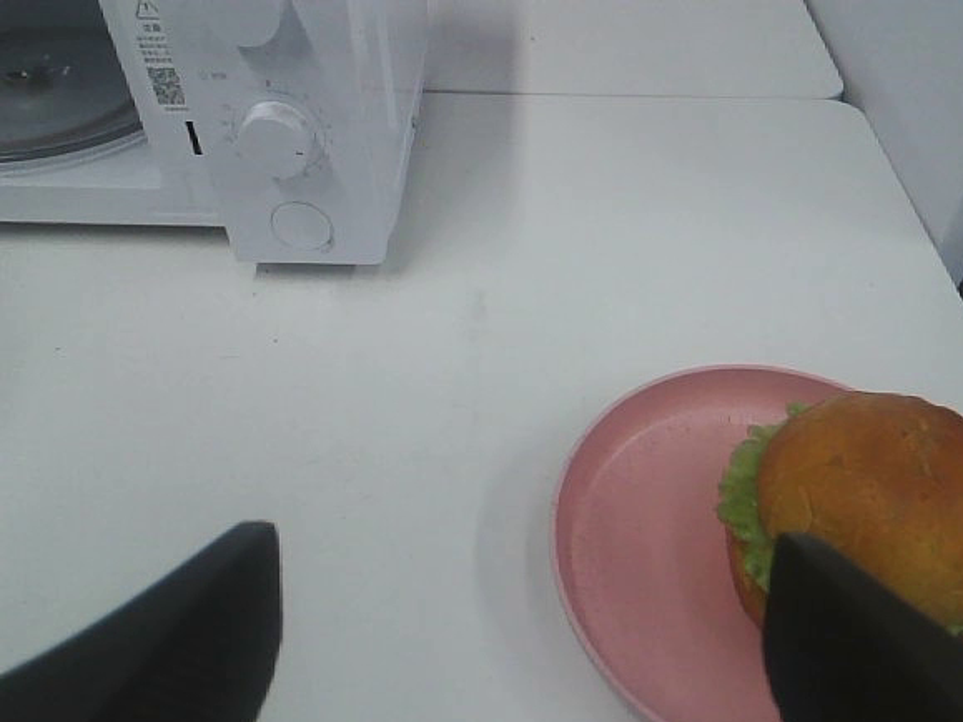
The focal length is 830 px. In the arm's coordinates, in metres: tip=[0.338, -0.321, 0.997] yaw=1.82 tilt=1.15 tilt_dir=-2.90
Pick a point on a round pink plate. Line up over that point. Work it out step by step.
Round pink plate: at (641, 568)
Where the gripper would land: below the picture
Offset right in the picture ≈ 0.057 m
Offset up in the picture ≈ 0.151 m
Picture right, in the arm's axes = (cos(yaw), sin(yaw)) = (cos(1.82), sin(1.82)) = (-0.247, 0.969)
Picture up, in the arm's axes = (-sin(yaw), cos(yaw)) = (-0.969, -0.247)
Move = offset right · picture right + offset up · picture up = 0.057 · (-0.247, 0.969) + 0.151 · (-0.969, -0.247) = (-0.160, 0.018) m
Target = tip + move = (0.338, -0.321) + (-0.160, 0.018) = (0.178, -0.303) m
Distance to move = √((-0.160)² + 0.018²) = 0.161 m
Already lined up (within 0.02 m)? 0.161 ≥ 0.02, so no
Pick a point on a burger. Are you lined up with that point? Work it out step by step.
Burger: at (898, 501)
Where the gripper would land: below the picture
Offset right in the picture ≈ 0.136 m
Offset up in the picture ≈ 0.124 m
Picture right, in the arm's axes = (cos(yaw), sin(yaw)) = (cos(1.82), sin(1.82)) = (-0.247, 0.969)
Picture up, in the arm's axes = (-sin(yaw), cos(yaw)) = (-0.969, -0.247)
Move = offset right · picture right + offset up · picture up = 0.136 · (-0.247, 0.969) + 0.124 · (-0.969, -0.247) = (-0.154, 0.101) m
Target = tip + move = (0.338, -0.321) + (-0.154, 0.101) = (0.184, -0.220) m
Distance to move = √((-0.154)² + 0.101²) = 0.184 m
Lined up (within 0.02 m)? 0.184 ≥ 0.02, so no
